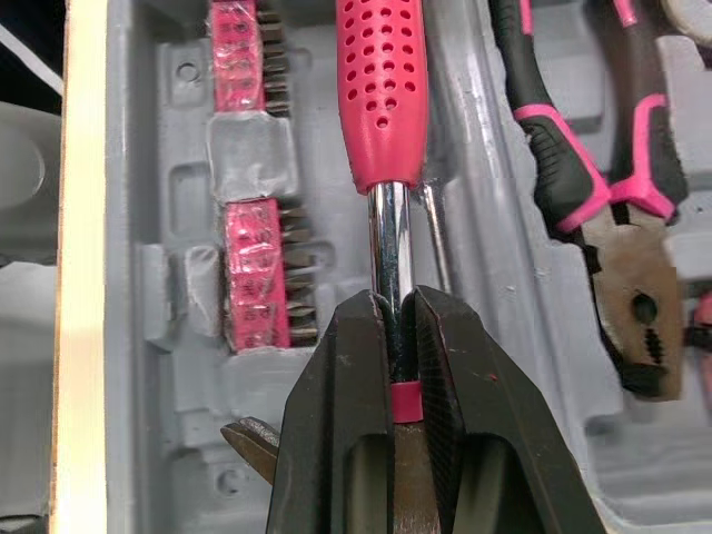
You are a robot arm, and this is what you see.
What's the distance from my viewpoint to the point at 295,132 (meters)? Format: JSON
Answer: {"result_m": 0.150}
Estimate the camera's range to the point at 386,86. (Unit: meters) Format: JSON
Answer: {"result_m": 0.107}
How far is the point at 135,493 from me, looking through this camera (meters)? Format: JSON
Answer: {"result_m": 0.119}
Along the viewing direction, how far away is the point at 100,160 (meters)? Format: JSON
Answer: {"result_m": 0.155}
